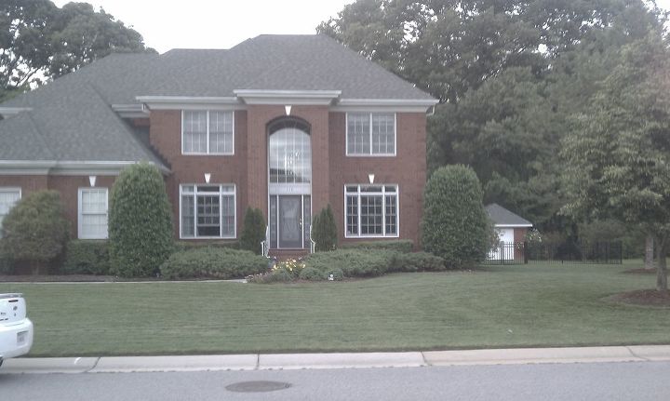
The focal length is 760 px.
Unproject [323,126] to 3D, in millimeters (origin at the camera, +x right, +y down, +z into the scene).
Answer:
(-417, -2672, 27188)

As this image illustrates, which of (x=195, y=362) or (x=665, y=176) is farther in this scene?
(x=665, y=176)

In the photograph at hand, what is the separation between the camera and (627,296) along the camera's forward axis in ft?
56.5

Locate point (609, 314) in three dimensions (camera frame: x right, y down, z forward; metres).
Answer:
(5.57, 2.30, 15.35)

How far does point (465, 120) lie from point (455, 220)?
1863 cm

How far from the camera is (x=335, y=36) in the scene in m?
50.3

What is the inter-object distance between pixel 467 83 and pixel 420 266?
2462 centimetres

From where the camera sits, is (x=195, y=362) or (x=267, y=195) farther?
(x=267, y=195)

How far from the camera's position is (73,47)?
48.6 metres

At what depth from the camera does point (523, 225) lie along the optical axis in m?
41.2

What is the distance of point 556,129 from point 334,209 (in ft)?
56.1

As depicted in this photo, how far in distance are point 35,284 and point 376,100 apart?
13.4m

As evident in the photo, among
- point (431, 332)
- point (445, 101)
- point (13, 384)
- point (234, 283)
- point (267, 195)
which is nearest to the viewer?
point (13, 384)

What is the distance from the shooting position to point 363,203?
28.7m

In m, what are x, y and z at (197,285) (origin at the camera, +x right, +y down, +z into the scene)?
(-3.73, 2.30, 20.61)

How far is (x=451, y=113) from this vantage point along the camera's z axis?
44.4m

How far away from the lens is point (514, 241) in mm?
41719

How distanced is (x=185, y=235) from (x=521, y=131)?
2168 cm

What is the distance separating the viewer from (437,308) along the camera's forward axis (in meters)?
16.2

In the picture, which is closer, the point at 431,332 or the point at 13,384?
the point at 13,384

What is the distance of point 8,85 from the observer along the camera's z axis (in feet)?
160

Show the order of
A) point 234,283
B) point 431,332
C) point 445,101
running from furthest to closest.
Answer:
point 445,101 > point 234,283 > point 431,332

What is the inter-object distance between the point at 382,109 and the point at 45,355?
61.2 feet
